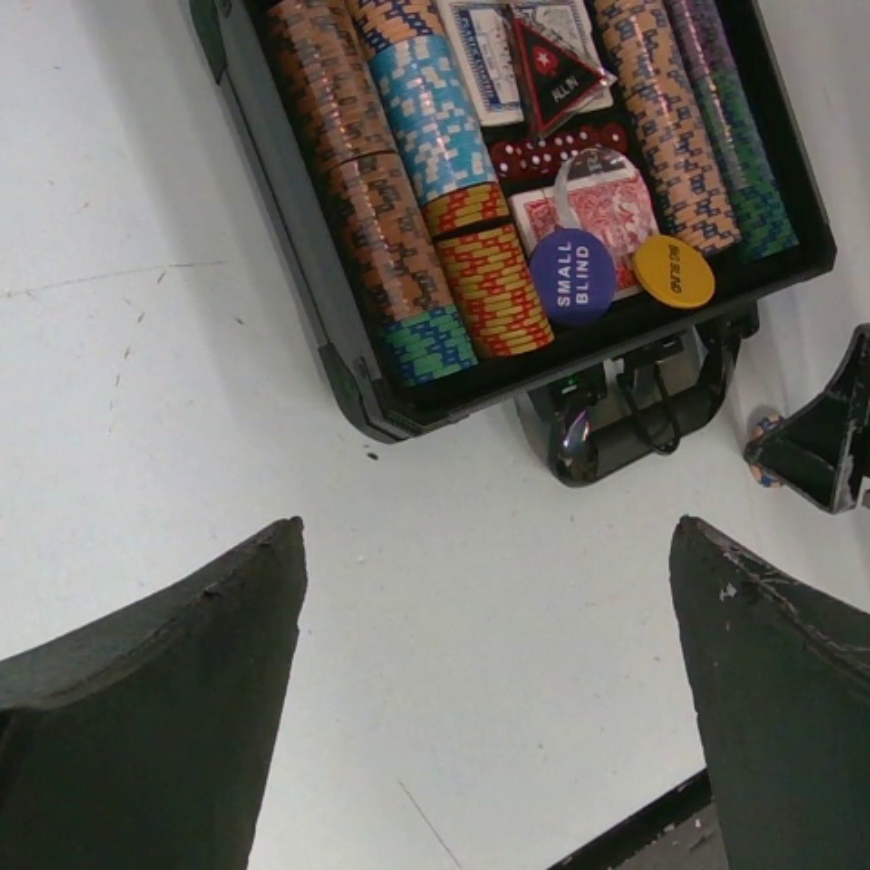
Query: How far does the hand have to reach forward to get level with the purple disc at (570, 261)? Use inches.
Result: Approximately 9.0 in
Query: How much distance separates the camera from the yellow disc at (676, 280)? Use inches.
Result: Approximately 16.1 in
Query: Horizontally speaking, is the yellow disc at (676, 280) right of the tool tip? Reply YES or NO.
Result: YES
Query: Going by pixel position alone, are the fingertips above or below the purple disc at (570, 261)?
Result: Below
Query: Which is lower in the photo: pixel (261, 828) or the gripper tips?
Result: Pixel (261, 828)
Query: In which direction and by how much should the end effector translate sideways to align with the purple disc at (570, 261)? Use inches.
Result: Right by 1.5 in
